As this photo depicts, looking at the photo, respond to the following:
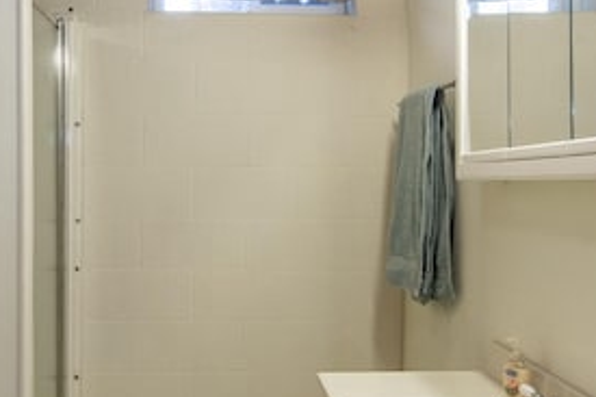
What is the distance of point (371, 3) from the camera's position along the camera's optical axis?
271 cm

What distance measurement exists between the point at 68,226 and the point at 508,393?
1.75m

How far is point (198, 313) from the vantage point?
2.63 m

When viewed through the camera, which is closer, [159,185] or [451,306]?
[451,306]

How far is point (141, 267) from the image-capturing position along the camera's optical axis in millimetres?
2595

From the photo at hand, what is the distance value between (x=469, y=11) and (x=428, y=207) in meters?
0.64

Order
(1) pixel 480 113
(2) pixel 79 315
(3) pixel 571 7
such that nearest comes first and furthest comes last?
(3) pixel 571 7
(1) pixel 480 113
(2) pixel 79 315

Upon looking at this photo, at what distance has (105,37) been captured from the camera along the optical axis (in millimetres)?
2557

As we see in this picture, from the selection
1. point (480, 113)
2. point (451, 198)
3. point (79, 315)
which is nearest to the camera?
point (480, 113)

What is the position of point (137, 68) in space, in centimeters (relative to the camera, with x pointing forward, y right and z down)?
(257, -66, -53)

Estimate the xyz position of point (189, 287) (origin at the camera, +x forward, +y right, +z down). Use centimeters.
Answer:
(262, -45, 36)

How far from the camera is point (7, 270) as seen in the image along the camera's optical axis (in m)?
1.58

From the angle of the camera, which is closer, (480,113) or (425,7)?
(480,113)

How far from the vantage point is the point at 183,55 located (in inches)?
102

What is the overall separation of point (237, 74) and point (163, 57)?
308 mm

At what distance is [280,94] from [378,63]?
0.43 m

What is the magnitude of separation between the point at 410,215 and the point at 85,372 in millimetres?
1448

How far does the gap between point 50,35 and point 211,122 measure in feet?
2.31

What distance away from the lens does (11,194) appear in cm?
157

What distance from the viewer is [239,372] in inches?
105

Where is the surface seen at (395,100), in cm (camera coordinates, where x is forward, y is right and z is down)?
(271, 39, -41)

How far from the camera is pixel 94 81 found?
255cm

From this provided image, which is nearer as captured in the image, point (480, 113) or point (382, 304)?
point (480, 113)
